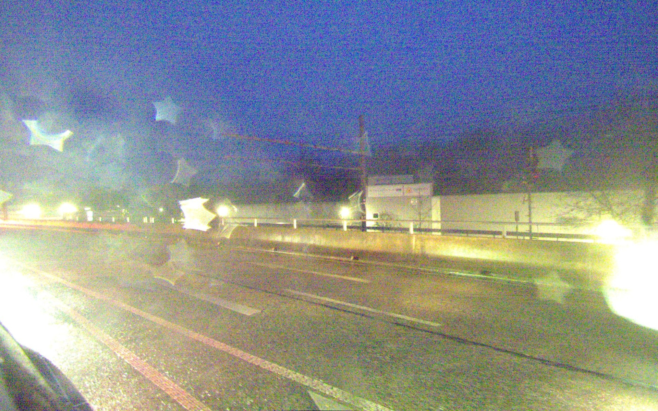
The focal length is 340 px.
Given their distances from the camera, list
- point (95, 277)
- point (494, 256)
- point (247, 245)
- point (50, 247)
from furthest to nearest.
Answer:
point (50, 247) > point (247, 245) > point (95, 277) > point (494, 256)

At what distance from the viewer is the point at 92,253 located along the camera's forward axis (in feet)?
41.5

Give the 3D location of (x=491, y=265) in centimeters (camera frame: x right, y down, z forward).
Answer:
(361, 127, 735)

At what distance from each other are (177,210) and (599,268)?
231 feet

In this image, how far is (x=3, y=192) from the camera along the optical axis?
42841 mm

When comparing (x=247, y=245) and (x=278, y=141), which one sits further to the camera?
(x=278, y=141)

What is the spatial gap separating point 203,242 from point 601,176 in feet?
86.4

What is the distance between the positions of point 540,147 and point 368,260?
358 inches

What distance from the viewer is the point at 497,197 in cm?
4173

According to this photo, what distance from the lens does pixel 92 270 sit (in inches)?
347

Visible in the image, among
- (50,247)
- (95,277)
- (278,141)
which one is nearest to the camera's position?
(95,277)

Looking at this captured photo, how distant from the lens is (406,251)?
8.68 m

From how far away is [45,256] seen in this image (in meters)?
12.0

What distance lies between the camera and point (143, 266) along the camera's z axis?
9411 mm

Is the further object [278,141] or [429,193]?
[429,193]

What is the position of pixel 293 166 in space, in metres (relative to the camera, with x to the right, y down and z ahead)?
(-2.09, -2.49, 23.50)

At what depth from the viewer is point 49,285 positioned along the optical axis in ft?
22.9

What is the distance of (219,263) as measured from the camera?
9.80m

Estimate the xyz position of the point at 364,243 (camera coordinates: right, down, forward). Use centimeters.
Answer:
(113, 105, 954)

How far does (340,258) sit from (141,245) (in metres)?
10.8

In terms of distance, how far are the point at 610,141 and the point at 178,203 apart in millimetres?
66093

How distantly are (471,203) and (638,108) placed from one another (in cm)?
1978

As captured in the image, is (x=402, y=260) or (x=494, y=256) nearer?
(x=494, y=256)
